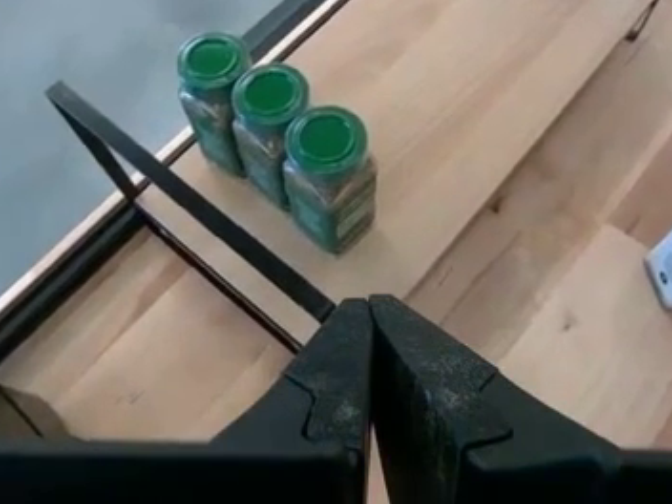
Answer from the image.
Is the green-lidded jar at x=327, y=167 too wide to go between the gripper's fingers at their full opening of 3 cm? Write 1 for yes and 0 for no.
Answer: 1
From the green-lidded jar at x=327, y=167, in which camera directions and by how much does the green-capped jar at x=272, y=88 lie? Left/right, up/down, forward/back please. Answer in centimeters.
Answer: Left by 3 cm / up by 5 cm / forward by 3 cm
